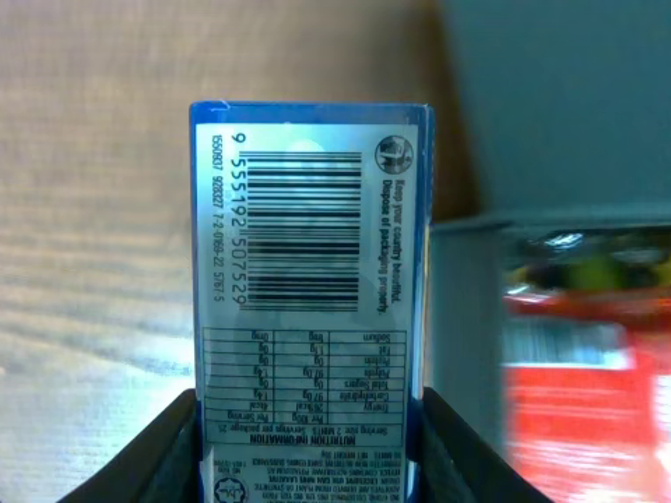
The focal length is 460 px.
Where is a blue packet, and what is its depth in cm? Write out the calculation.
Location: (311, 169)
Edge pixels: (195, 301), (422, 301)
Apparent size = 422 - 195 = 227 px
Physical size ≈ 3.9 cm
Distance from the camera = focal length · physical size / apparent size = 460 · 3.9 / 227 = 7.9 cm
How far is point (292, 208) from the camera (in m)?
0.075
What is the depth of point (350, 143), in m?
0.074
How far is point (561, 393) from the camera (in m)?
0.161
